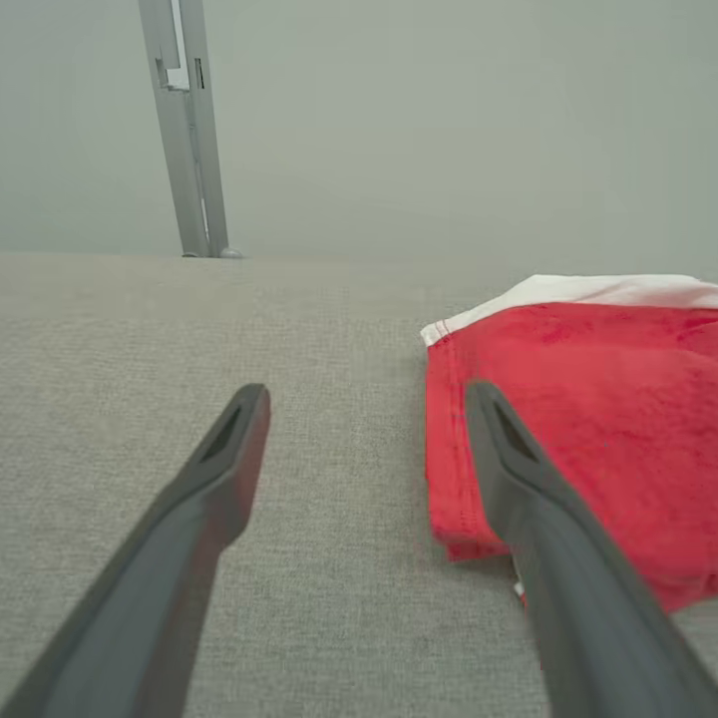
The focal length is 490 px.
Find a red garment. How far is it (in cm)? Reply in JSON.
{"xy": [705, 432], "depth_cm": 18.1}
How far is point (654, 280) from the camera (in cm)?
25.1
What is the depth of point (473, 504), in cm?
19.4
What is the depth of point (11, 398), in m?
0.274
